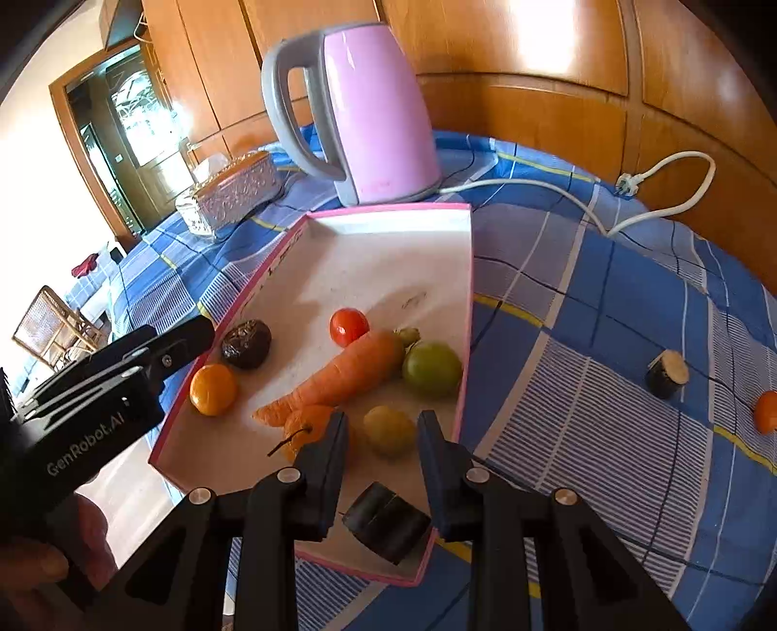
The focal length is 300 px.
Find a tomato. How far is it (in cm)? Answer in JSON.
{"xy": [348, 326], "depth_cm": 19.6}
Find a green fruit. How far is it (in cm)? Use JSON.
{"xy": [431, 369], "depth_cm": 15.9}
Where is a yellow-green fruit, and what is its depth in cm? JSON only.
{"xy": [389, 430], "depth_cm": 15.0}
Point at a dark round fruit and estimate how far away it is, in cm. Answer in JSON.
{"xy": [246, 336], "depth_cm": 21.0}
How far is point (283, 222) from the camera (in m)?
0.40
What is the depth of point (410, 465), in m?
0.15
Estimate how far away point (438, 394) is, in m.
0.16
